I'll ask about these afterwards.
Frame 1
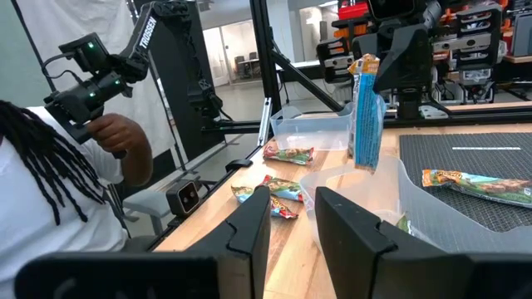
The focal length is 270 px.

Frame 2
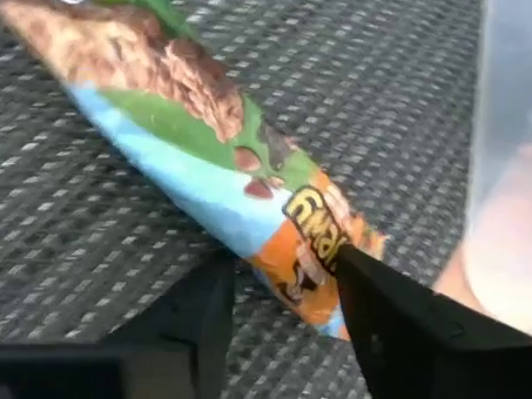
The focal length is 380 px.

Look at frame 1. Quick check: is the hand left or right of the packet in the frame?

left

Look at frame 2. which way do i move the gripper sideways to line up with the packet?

left

